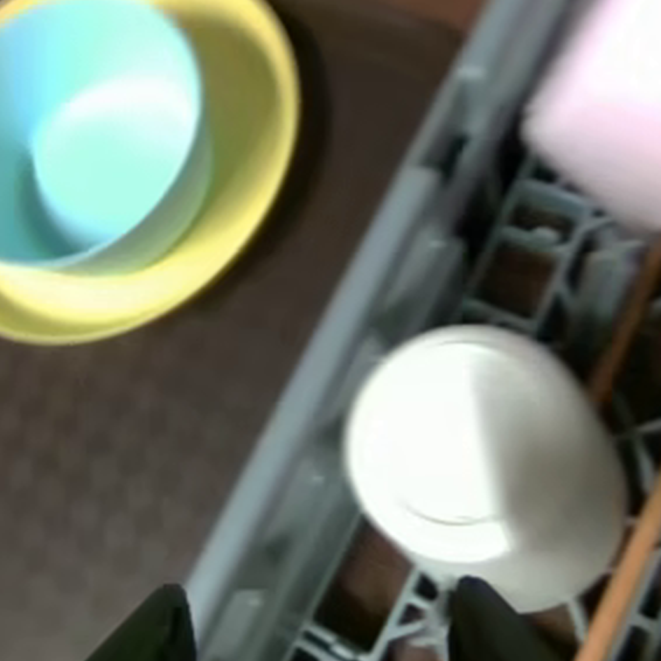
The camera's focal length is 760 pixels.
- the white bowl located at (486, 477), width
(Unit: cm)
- 7.7 cm
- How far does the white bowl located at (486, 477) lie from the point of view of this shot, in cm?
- 17.0 cm
